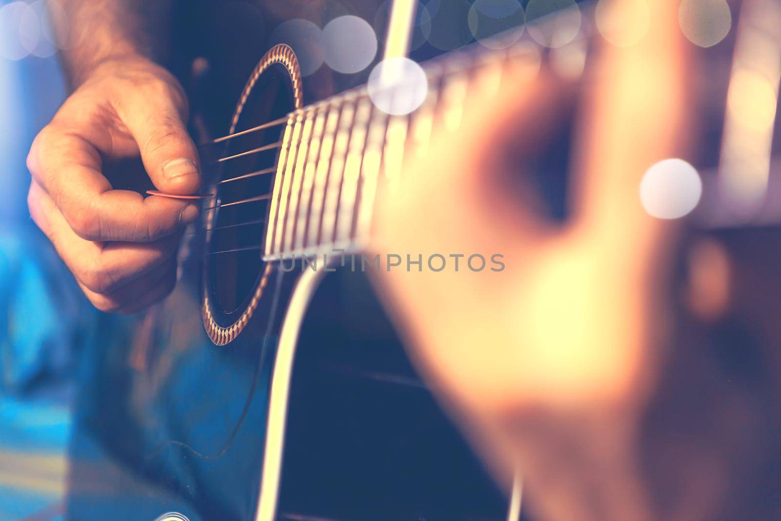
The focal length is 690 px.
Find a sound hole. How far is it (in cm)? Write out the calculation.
Position in the image: (241, 191)
Edges: (218, 317), (274, 64)
Span in pixels = √((274 − 218)² + (317 − 64)²) = 259 px
Actual span ≈ 10.6 cm
Distance from the camera = focal length × actual span ÷ span in pixels = 690 × 10.6 ÷ 259 = 28.2 cm
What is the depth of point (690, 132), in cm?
16.0
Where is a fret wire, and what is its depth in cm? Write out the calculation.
Position in the image: (338, 172)
Edges: (322, 239), (350, 100)
Span in pixels = √((350 − 322)² + (239 − 100)²) = 142 px
Actual span ≈ 4.5 cm
Distance from the camera = focal length × actual span ÷ span in pixels = 690 × 4.5 ÷ 142 = 21.9 cm
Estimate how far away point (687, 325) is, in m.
0.16
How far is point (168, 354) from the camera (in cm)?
31.0
